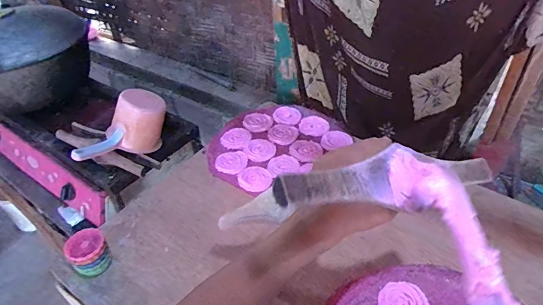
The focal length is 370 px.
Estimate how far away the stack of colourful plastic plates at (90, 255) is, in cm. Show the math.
Edges: (77, 231), (98, 274)
Actual size ≈ 8.4 cm
Size in pixels = √((98 − 77)² + (274 − 231)²) = 48 px
Depth = focal length × actual size ÷ size in pixels = 370 × 8.4 ÷ 48 = 64.8 cm
